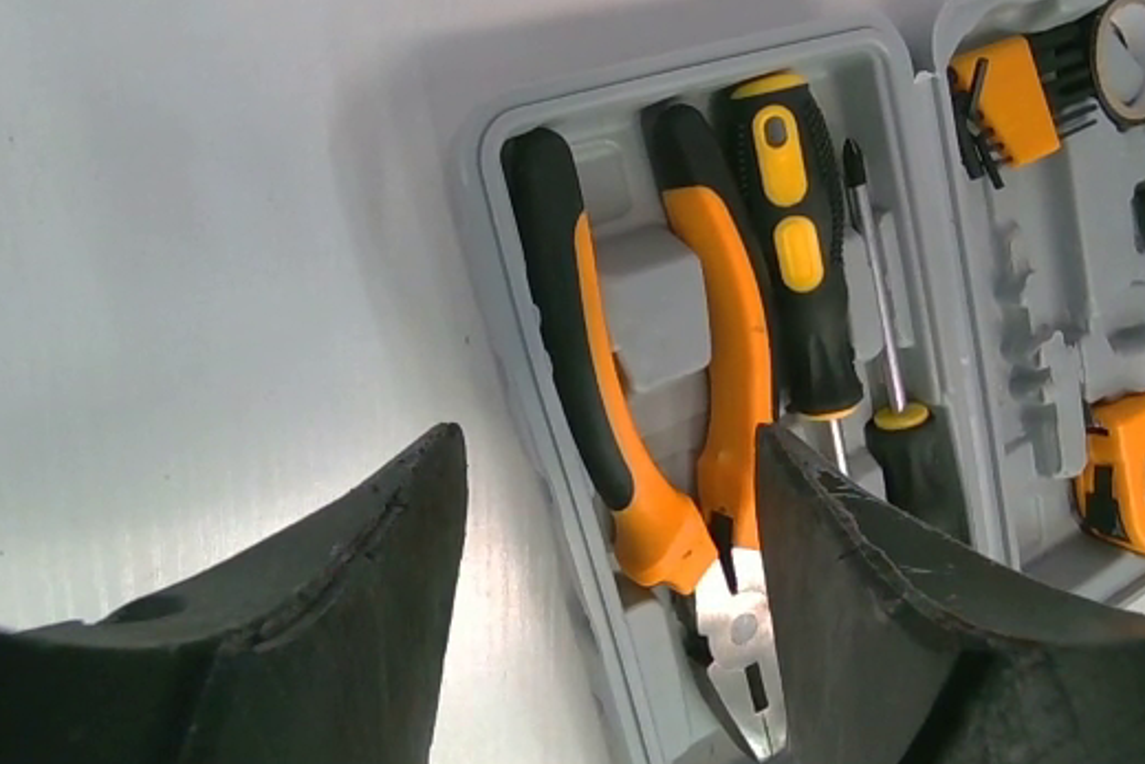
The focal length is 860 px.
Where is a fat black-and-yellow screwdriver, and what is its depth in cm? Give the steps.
Location: (787, 230)
Edge pixels: (765, 77), (843, 420)
Apparent span = √((843 − 765)² + (420 − 77)²) = 352 px
Real span ≈ 8.5 cm
Depth = focal length × real span ÷ apparent span = 860 × 8.5 ÷ 352 = 20.8 cm
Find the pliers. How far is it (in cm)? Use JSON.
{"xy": [729, 340], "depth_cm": 19.9}
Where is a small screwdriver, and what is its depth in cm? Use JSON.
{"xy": [912, 450], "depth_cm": 23.0}
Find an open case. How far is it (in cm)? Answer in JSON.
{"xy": [659, 313], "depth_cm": 19.1}
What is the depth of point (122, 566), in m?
0.163
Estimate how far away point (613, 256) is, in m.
0.191
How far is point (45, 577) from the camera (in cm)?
15.8
